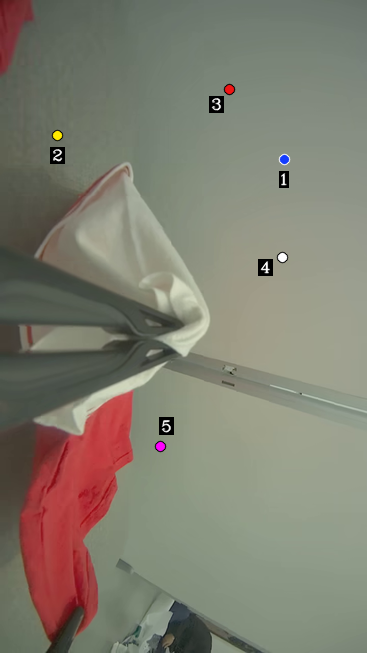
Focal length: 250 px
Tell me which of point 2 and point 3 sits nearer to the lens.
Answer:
Between point 2 and point 3, the one more in the foreground is point 2.
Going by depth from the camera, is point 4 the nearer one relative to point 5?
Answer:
yes
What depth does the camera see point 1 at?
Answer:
The photo places point 1 at a depth of 48.7 centimetres.
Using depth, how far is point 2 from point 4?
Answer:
As the crow flies, point 2 to point 4 is 45.0 centimetres.
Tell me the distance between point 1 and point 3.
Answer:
A straight line from point 1 to point 3 would be 18.8 centimetres long.
